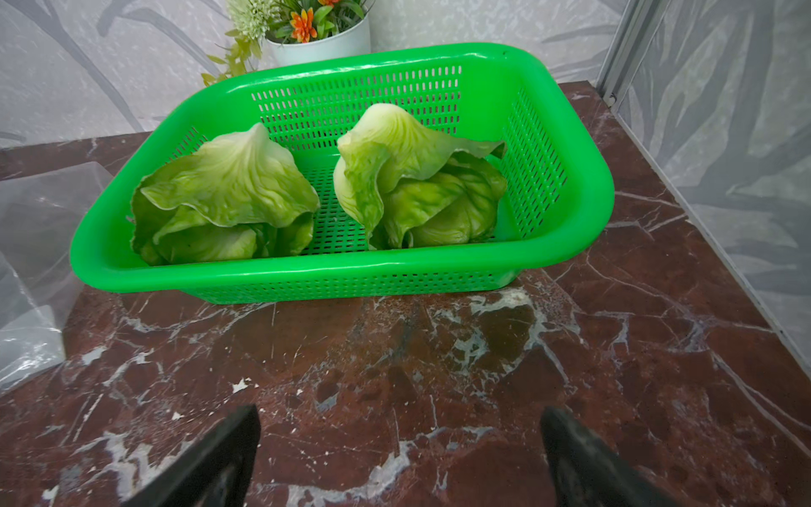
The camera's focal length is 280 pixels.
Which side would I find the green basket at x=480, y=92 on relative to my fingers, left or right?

right

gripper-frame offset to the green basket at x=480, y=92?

3.5 inches right, 3.9 inches up, 11.6 inches forward.

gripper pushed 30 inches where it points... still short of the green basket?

No.

